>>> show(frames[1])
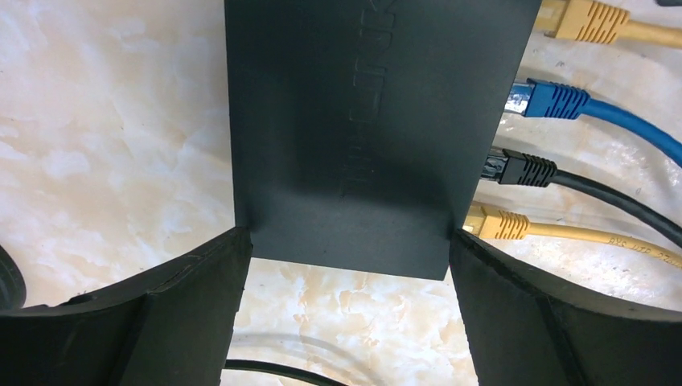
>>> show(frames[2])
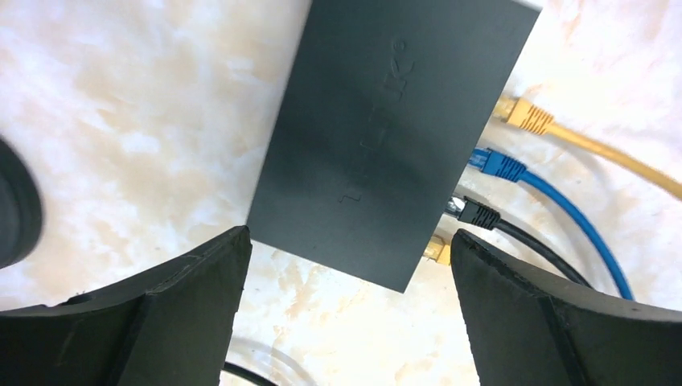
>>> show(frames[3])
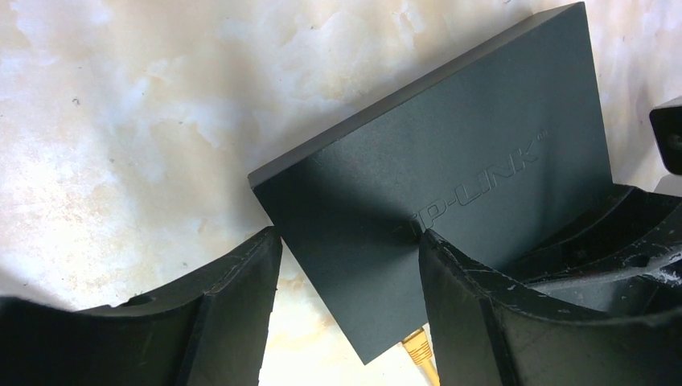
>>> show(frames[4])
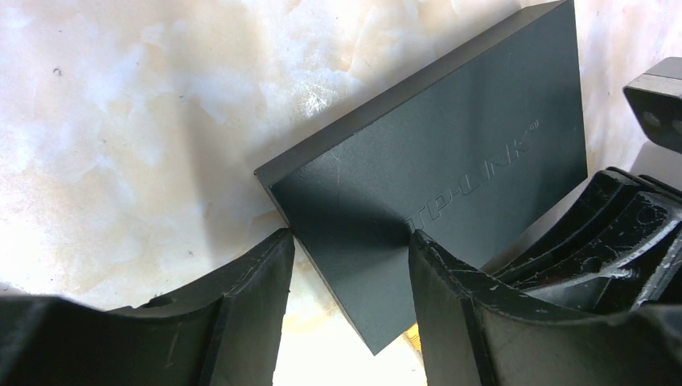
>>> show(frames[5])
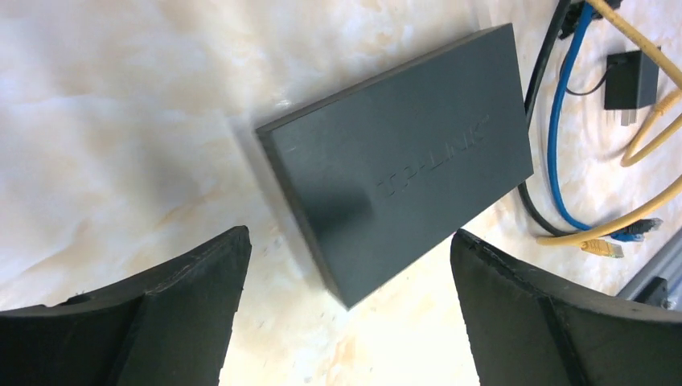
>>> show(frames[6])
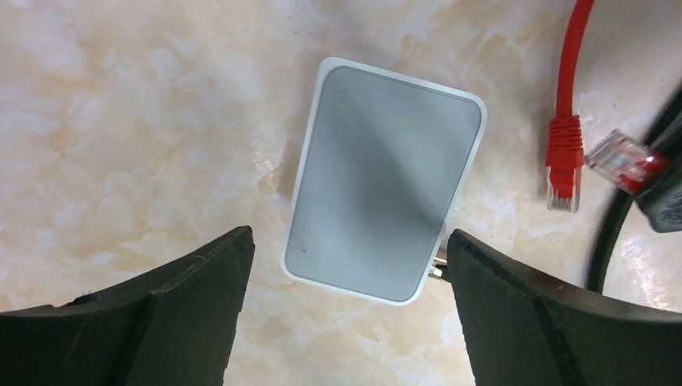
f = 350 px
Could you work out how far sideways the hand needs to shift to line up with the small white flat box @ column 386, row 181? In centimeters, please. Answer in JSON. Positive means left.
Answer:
{"left_cm": -1.7}
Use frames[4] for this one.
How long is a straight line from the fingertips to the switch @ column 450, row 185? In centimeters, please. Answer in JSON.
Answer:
{"result_cm": 5.1}
